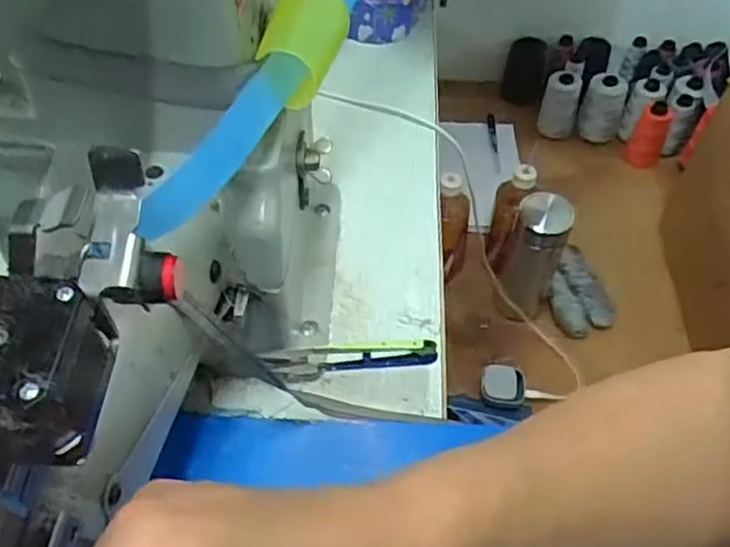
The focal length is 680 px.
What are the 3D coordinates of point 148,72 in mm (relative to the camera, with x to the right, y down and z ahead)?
(-102, -95, 321)

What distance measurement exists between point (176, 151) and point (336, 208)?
0.23 meters

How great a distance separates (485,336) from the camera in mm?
1005

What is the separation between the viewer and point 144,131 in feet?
1.13

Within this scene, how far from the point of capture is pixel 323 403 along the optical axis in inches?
16.84

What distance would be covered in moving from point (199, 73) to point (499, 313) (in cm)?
75.7

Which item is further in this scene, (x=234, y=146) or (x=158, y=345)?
(x=234, y=146)

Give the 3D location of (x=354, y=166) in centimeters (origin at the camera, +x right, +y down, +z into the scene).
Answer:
(-1.0, -9.5, 60.5)

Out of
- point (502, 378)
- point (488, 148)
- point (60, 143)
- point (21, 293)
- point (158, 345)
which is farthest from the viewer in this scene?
point (488, 148)

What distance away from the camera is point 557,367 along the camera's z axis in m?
1.01

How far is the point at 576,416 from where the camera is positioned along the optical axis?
30.2 cm

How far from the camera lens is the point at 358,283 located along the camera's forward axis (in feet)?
1.73

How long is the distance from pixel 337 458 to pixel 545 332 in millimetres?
622

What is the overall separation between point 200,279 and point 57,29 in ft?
0.44

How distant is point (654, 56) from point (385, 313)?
0.87 metres

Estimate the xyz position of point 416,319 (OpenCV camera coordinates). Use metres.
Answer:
(0.039, 0.034, 0.511)

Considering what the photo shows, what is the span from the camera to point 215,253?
37.2 centimetres

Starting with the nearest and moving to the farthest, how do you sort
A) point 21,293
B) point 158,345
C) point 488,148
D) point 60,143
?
point 21,293
point 158,345
point 60,143
point 488,148

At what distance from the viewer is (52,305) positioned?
7.40 inches

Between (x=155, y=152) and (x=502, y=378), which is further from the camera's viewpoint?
(x=502, y=378)

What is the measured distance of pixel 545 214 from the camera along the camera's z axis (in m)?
0.84

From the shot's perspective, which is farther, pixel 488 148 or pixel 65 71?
pixel 488 148

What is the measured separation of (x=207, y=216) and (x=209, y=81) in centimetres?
7.1
